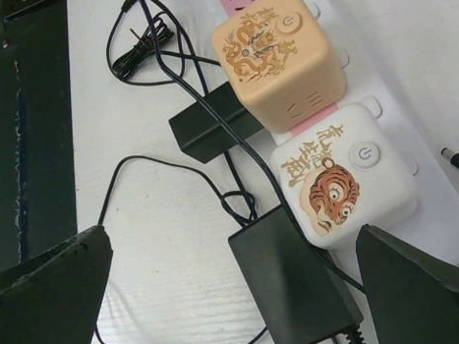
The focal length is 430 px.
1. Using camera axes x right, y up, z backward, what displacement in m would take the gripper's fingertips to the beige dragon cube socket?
[0.019, 0.094, -0.077]
